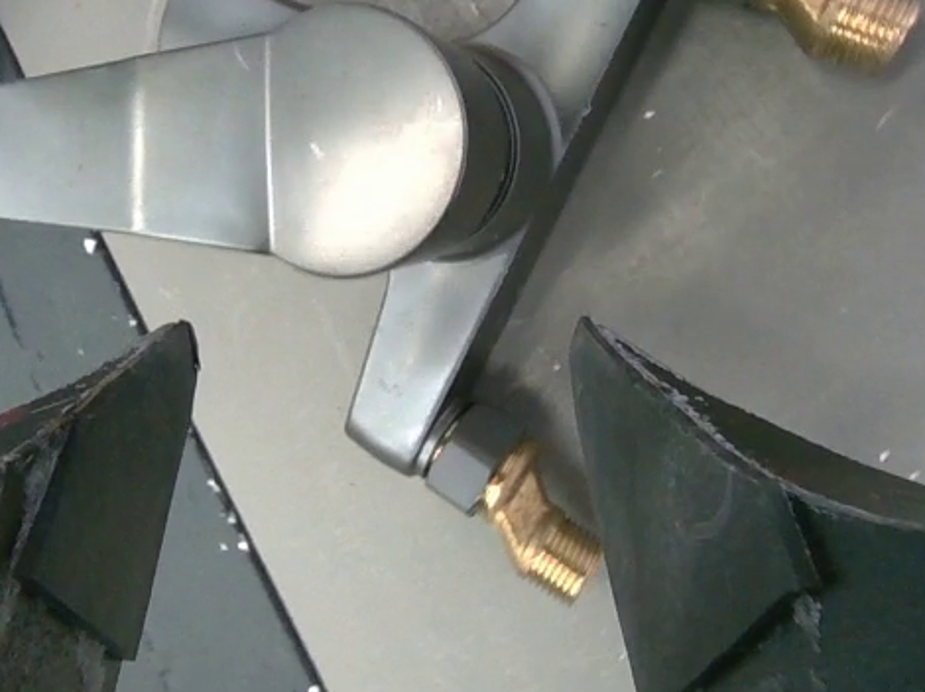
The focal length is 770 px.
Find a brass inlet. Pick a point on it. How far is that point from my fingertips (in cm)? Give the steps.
Where the fingertips would meet: at (383, 345), depth ≈ 14.9 cm
Brass inlet: at (554, 553), depth ≈ 19.1 cm
Forward = object depth - fingertip depth = 19.1 - 14.9 = 4.2 cm
Right of the fingertips ≈ 4.1 cm
Down from the fingertips ≈ 5.8 cm
Straight-line distance = sqrt(forward^2 + right^2 + down^2) = sqrt(4.2^2 + 4.1^2 + 5.8^2) = 8.3 cm
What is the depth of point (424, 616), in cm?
23.6
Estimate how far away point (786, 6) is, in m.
0.168
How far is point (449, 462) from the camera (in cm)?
20.1
